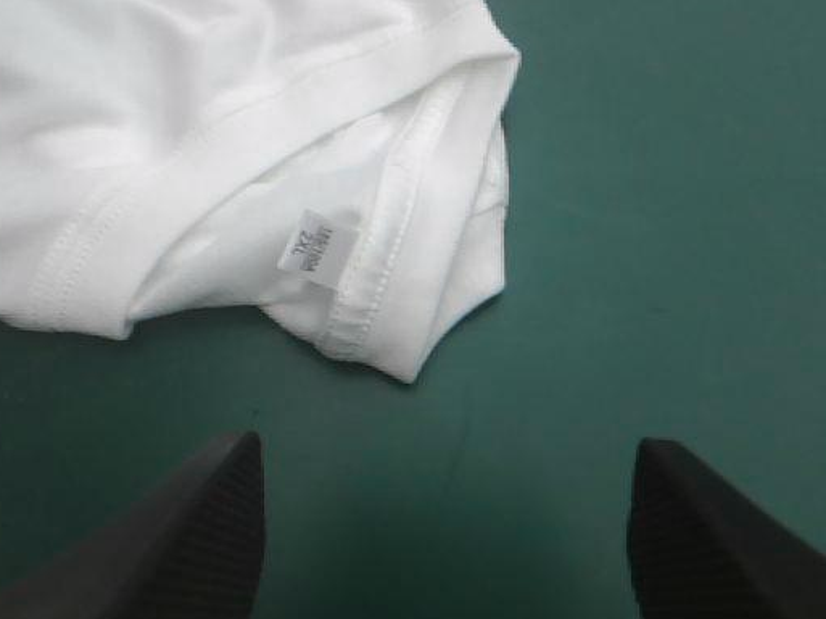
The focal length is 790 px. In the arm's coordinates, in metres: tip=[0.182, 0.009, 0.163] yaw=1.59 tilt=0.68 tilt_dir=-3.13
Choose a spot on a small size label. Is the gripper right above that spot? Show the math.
Small size label: at (300, 244)
Going straight down, the gripper lands at: (436, 514)
Error right in the image: about -0.034 m
Error up in the image: about 0.059 m
Image right, in the arm's axes = (cos(yaw), sin(yaw)) = (cos(1.59), sin(1.59)) = (-0.019, 1.000)
Image up, in the arm's axes = (-sin(yaw), cos(yaw)) = (-1.000, -0.019)
Move = error right * image right + error up * image up = -0.034 * (-0.019, 1.000) + 0.059 * (-1.000, -0.019) = (-0.058, -0.035) m
Goal = tip + move = (0.182, 0.009) + (-0.058, -0.035) = (0.124, -0.026) m
Length of the move = sqrt((-0.058)^2 + (-0.035)^2) = 0.068 m
Lined up (within 0.02 m)? 0.068 >= 0.02, so no
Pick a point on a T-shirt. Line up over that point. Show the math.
T-shirt: at (166, 94)
Going straight down, the gripper lands at: (436, 514)
Error right in the image: about -0.080 m
Error up in the image: about 0.114 m
Image right, in the arm's axes = (cos(yaw), sin(yaw)) = (cos(1.59), sin(1.59)) = (-0.019, 1.000)
Image up, in the arm's axes = (-sin(yaw), cos(yaw)) = (-1.000, -0.019)
Move = error right * image right + error up * image up = -0.080 * (-0.019, 1.000) + 0.114 * (-1.000, -0.019) = (-0.112, -0.082) m
Goal = tip + move = (0.182, 0.009) + (-0.112, -0.082) = (0.070, -0.073) m
Length of the move = sqrt((-0.112)^2 + (-0.082)^2) = 0.139 m
Already lined up (within 0.02 m)? 0.139 >= 0.02, so no
